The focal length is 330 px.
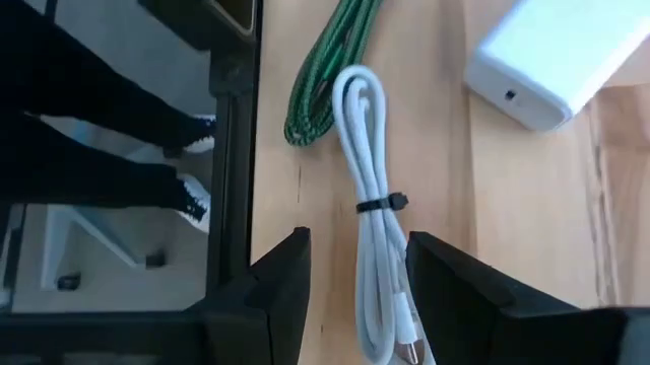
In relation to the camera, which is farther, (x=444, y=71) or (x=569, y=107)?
(x=444, y=71)

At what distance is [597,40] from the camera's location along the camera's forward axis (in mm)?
96

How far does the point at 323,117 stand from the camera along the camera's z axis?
13.5 cm

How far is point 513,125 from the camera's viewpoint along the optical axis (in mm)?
125

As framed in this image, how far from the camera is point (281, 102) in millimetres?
153

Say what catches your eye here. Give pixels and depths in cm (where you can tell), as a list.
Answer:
- white cube [564,51]: 9.8 cm
- coiled green cord [330,66]
- bundled white cord [375,219]

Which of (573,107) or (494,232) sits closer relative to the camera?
(573,107)

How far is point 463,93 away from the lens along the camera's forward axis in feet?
0.431

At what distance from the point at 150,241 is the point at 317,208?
3.496 ft

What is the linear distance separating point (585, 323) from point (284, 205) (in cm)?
11.8

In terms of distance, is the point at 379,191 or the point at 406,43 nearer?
the point at 379,191

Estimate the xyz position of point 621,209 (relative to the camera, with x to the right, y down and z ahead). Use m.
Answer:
(0.100, 0.009, 0.112)

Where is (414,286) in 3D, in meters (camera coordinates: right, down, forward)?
(0.025, 0.030, 0.095)

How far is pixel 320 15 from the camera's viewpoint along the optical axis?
6.07 inches

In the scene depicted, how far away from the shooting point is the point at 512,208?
4.77 inches

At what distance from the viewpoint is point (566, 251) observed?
0.115 meters

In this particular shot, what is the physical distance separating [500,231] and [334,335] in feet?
0.247
